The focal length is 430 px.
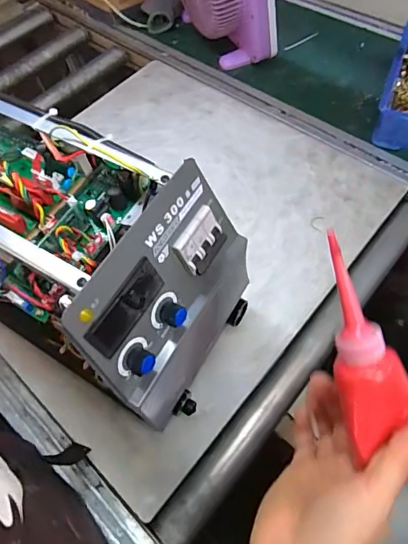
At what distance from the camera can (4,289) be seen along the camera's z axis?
0.375m

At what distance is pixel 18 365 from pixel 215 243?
371mm

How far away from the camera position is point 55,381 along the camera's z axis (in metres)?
0.599

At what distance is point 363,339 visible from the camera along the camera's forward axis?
282 millimetres

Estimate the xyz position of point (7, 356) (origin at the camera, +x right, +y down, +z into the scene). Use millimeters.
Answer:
(-274, 115, 634)

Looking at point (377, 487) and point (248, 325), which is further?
point (248, 325)

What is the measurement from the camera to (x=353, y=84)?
2.699ft

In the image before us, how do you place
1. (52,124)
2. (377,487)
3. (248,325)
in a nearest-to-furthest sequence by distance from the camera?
(377,487)
(52,124)
(248,325)

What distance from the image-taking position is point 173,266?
1.284 feet

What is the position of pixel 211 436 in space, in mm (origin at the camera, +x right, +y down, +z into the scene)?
(10, 197, 557)

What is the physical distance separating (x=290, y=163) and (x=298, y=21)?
435mm

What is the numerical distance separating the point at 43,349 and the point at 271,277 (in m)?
0.330

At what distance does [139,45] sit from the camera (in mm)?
986

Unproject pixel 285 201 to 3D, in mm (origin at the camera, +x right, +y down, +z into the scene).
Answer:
(134, -119, 703)

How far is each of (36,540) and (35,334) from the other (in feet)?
0.969

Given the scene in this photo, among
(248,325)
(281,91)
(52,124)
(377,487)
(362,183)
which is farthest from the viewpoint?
(281,91)

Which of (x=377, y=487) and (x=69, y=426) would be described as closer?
(x=377, y=487)

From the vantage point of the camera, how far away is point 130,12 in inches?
38.50

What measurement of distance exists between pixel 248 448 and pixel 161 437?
10.9 centimetres

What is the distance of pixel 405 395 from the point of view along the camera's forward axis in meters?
0.296

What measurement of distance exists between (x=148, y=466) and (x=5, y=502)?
320 millimetres

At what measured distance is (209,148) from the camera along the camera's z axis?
77.2 centimetres

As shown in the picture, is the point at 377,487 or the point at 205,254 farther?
the point at 205,254
